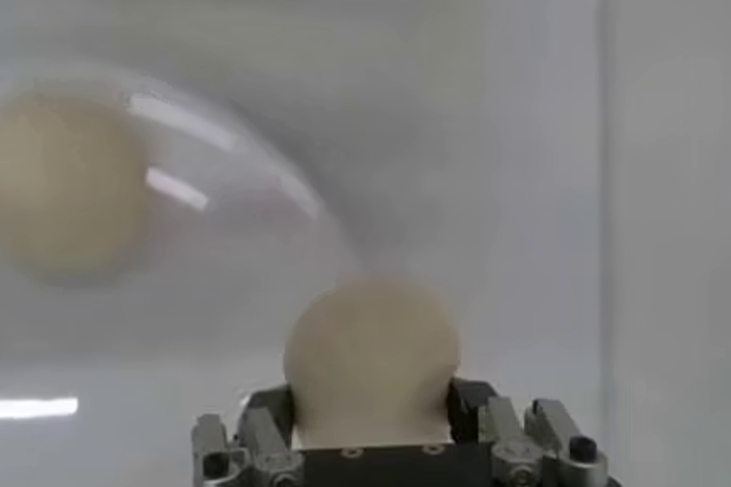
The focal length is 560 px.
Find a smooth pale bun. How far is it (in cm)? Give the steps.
Pixel: (55, 153)
Edge pixels: (55, 95), (55, 272)
Size in pixels = 272 − 95 = 177 px
True size ≈ 8.6 cm
Distance from the camera = focal length × true size / size in pixels = 560 × 8.6 / 177 = 27.2 cm
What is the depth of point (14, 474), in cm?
27.0
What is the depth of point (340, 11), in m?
0.339
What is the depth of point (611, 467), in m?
0.391
